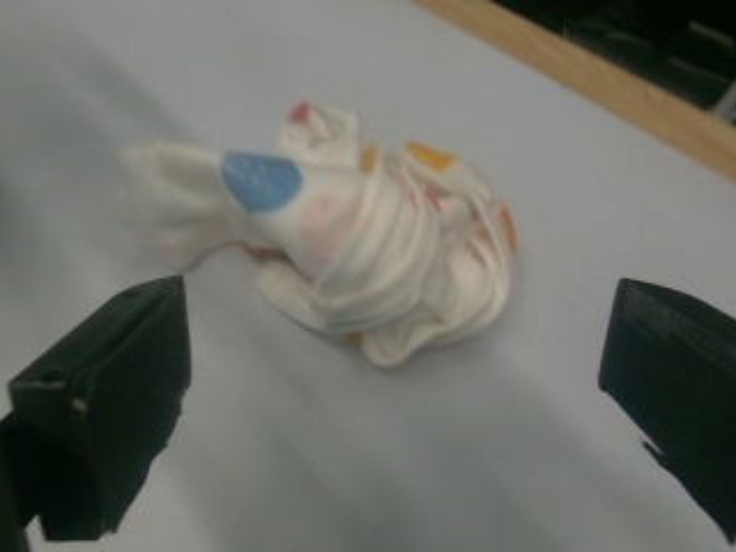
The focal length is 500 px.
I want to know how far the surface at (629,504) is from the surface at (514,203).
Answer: Approx. 5.7 in.
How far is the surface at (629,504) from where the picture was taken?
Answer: Approx. 7.0 in.
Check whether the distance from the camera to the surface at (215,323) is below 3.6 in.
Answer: No.
